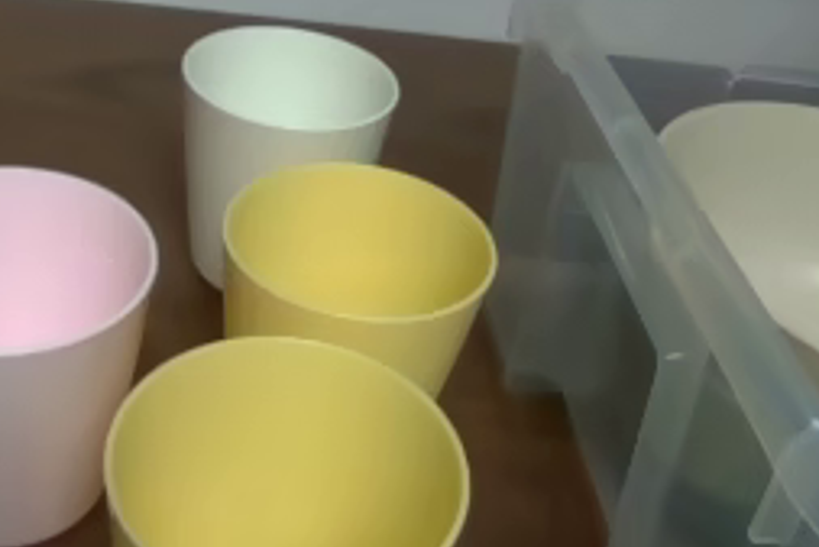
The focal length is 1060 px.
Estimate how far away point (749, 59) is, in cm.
39.0
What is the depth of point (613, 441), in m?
0.322
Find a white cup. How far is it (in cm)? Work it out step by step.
Position in the image: (289, 92)
Edges: (189, 158), (377, 150)
Apparent size = √((377 - 189)² + (158 - 150)²) = 188 px
Real size ≈ 6.4 cm
Distance from the camera = focal length · real size / apparent size = 1060 · 6.4 / 188 = 36.1 cm
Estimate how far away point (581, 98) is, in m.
0.277
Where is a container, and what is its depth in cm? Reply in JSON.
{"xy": [752, 516], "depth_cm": 19.8}
